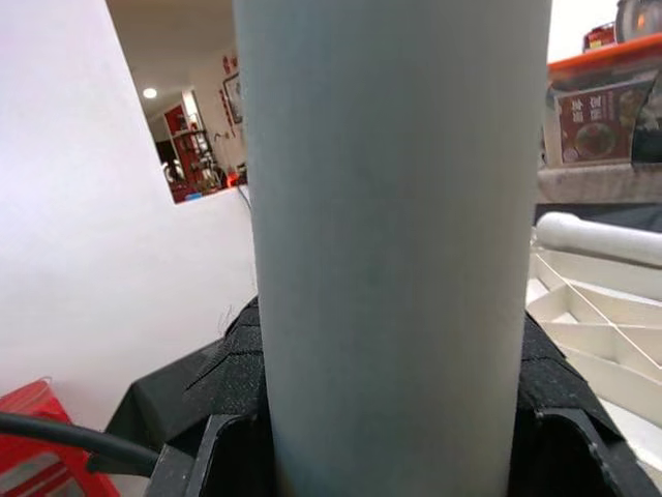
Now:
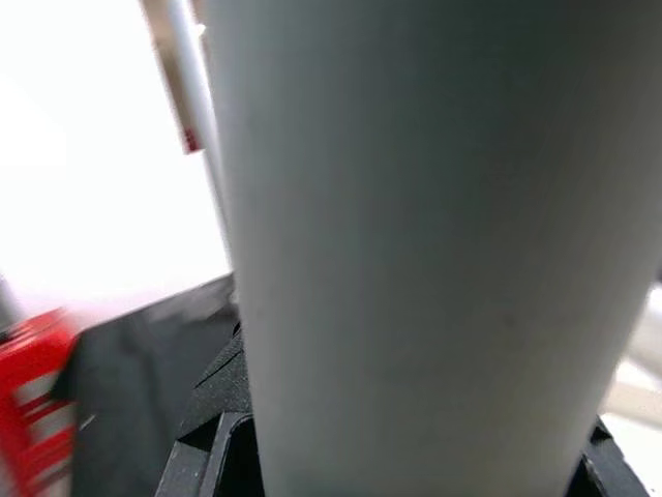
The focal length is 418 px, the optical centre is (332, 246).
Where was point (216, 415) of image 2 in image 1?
on the gripper
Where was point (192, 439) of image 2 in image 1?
on the gripper
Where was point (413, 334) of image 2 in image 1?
out of view
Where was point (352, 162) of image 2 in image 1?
out of view
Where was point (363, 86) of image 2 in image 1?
out of view
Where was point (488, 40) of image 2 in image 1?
out of view
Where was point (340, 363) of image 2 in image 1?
out of view
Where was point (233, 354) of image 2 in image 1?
on the gripper
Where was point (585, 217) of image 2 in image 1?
out of view
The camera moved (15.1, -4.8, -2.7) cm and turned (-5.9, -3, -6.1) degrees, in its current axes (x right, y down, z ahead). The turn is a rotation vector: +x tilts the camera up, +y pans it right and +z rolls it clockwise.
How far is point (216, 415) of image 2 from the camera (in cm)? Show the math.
Match in image 1: it moves with the camera, so can't triangulate
Estimated depth ≈ 6.4 cm
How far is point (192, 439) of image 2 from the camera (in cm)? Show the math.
Match in image 1: it moves with the camera, so can't triangulate
Estimated depth ≈ 6.2 cm
